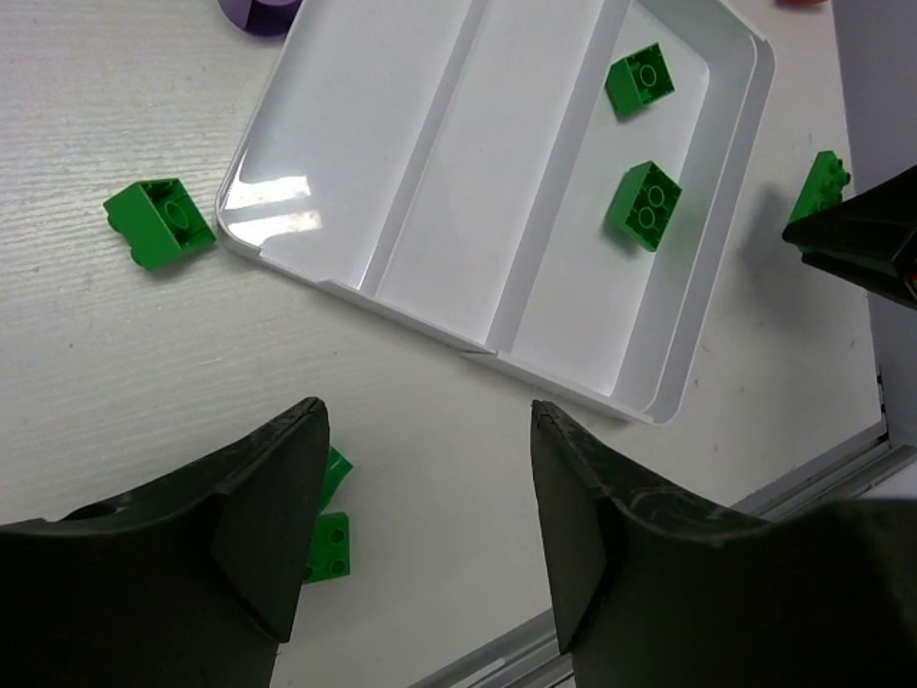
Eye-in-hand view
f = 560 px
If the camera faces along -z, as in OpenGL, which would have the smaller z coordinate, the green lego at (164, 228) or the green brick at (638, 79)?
the green brick
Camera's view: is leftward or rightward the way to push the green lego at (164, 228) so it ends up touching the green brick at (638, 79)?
rightward
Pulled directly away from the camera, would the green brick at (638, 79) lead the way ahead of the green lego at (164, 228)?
yes
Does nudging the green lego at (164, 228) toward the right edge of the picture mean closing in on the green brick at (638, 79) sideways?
yes
